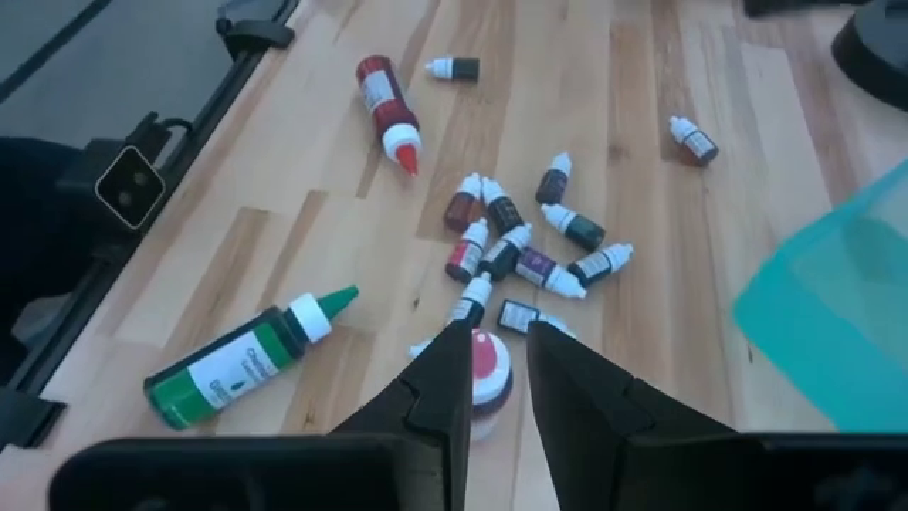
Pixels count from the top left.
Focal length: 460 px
Operator: How wide must the gripper open to fit around the small red-capped food coloring bottle at (x=376, y=77)? (Unit: cm)
Robot: 2.9
Operator: Compute the depth of the red cap at (x=405, y=154) in camera coordinates. (Unit: cm)
Robot: 33.8
